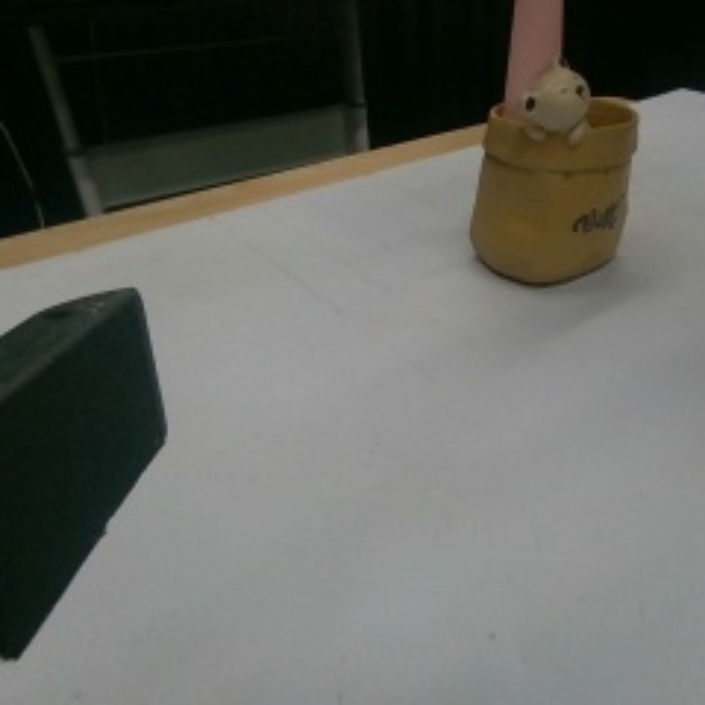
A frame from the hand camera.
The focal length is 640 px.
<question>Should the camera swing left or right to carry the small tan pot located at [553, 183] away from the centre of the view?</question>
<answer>left</answer>
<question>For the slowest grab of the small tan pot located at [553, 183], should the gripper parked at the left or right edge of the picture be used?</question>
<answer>left</answer>
